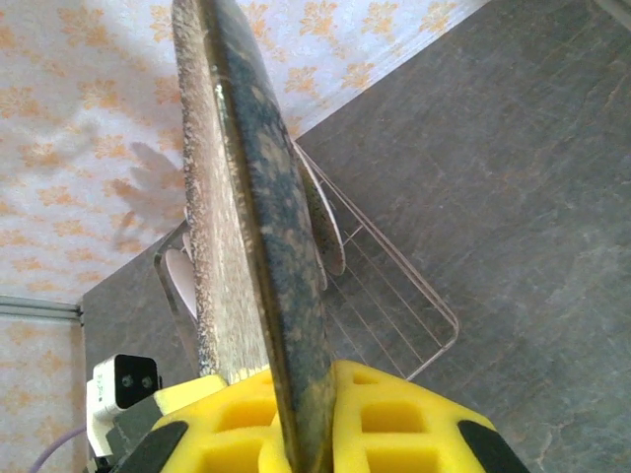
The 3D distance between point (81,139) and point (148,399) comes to 472 mm.
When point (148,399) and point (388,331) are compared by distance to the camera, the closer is point (148,399).
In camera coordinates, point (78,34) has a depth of 440 mm.
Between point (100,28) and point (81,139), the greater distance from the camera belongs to point (81,139).
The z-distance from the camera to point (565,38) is 503 mm.
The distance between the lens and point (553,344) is 421 mm.
